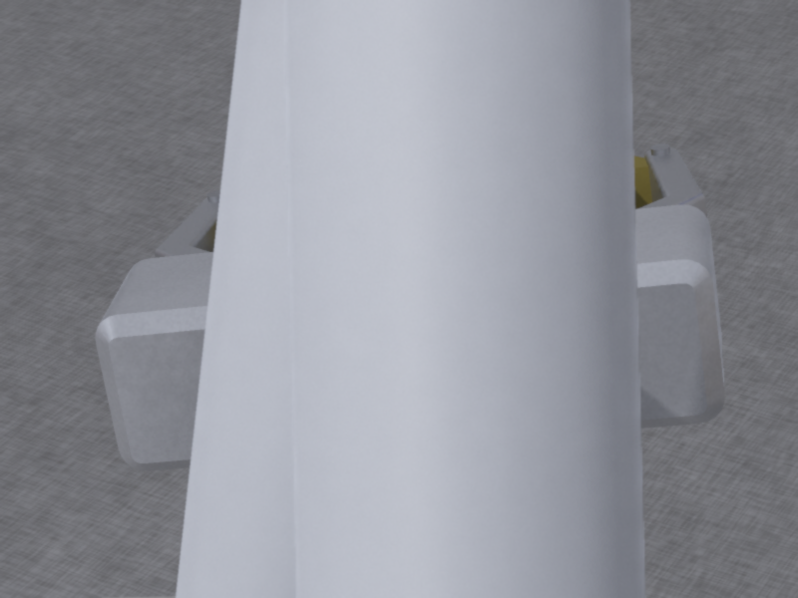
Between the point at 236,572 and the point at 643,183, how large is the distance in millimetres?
253

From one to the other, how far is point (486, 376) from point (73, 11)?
244.5 cm

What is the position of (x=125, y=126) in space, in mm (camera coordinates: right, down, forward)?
(-279, -177, 2384)

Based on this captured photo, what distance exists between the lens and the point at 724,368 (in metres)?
1.928

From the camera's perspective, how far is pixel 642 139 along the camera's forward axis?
2.315 m

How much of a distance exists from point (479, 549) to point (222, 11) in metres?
2.412

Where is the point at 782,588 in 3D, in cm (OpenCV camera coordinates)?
(27.3, 20.6, 166.3)

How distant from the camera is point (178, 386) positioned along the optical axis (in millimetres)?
485

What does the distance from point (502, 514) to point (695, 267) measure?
0.206m

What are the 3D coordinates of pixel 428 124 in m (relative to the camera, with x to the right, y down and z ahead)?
(0.003, -0.020, 0.269)

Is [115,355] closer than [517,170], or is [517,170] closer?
[517,170]

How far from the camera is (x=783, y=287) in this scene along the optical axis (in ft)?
6.705

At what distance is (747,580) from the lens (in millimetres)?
1672

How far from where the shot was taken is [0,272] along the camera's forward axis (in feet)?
6.948

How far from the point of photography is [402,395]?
0.884ft

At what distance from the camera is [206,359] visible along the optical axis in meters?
0.317

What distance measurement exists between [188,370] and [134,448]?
22mm

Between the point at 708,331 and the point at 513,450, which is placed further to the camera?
the point at 708,331

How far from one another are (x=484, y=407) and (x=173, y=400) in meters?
0.226

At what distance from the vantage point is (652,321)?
46.8cm
